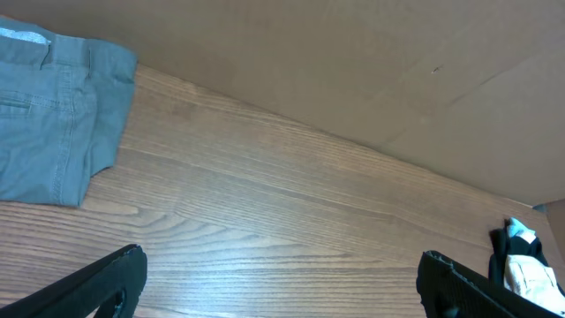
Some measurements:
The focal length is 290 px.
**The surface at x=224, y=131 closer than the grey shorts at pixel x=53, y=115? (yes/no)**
No

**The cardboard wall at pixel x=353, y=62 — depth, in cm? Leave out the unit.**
45.7

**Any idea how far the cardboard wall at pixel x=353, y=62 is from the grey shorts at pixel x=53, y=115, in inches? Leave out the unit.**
17.2

